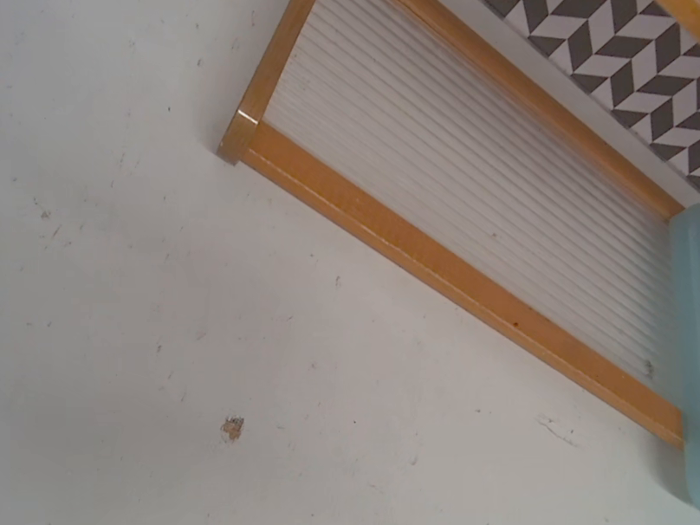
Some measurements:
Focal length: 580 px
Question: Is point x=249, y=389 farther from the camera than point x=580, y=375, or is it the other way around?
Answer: point x=580, y=375

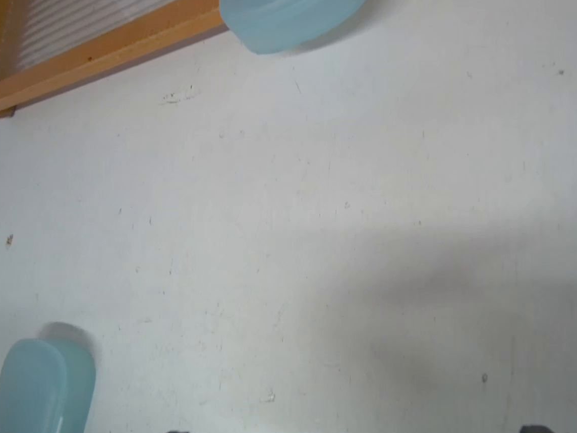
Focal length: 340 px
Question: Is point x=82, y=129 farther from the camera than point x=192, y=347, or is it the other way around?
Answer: point x=82, y=129

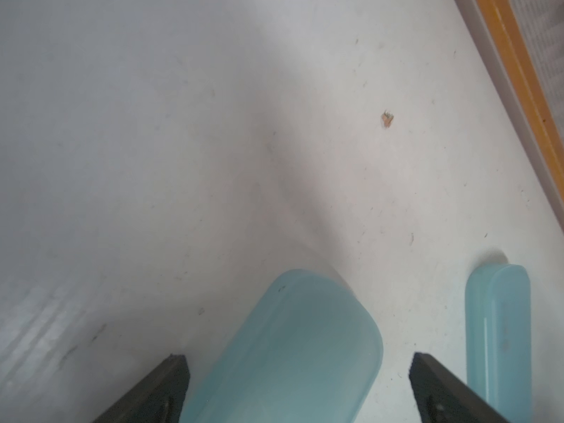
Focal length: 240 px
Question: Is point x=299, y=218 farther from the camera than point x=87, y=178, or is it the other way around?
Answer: point x=299, y=218

